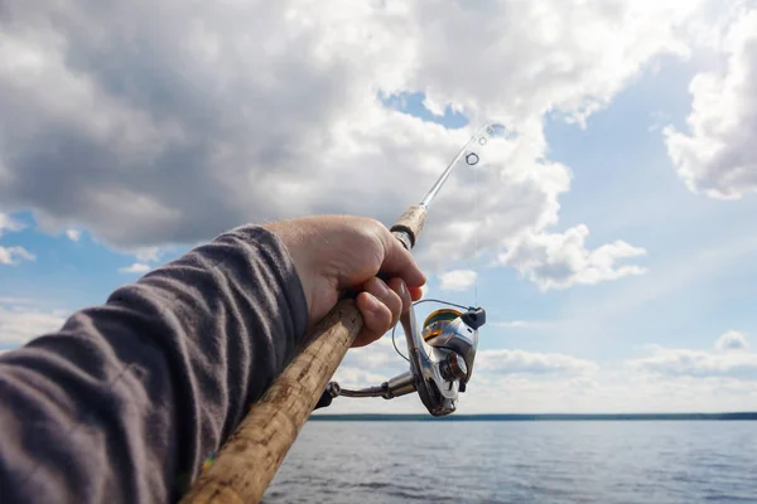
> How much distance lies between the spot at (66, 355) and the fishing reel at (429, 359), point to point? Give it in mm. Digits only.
281
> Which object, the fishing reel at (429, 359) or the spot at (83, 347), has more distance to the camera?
fishing reel at (429, 359)
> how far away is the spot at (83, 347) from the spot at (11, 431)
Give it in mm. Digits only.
30
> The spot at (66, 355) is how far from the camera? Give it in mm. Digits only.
212
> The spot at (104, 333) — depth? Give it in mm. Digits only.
221
